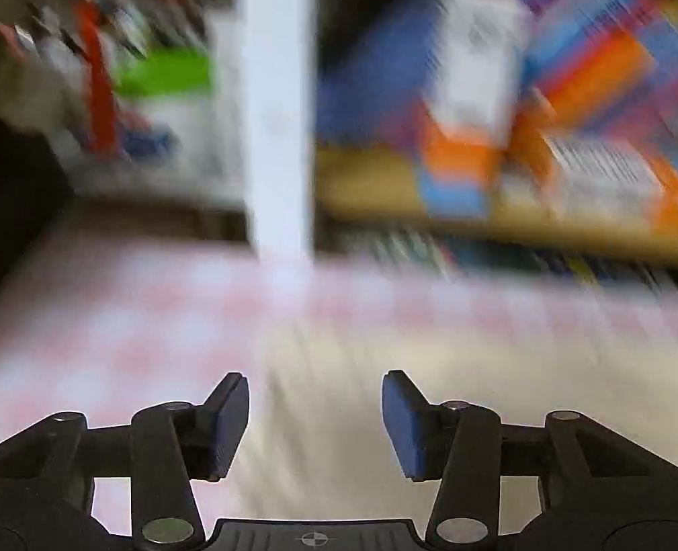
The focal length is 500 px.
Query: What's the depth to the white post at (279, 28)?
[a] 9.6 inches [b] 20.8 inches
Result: [a]
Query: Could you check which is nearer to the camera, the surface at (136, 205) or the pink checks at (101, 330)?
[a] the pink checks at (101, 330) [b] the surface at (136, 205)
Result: [a]
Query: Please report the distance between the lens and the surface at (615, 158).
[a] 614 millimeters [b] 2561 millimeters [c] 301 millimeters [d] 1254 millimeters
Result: [c]
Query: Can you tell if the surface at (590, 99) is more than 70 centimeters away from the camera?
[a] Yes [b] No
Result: [b]
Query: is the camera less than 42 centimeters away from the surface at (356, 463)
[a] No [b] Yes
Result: [b]
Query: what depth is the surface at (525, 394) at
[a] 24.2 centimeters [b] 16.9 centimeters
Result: [a]
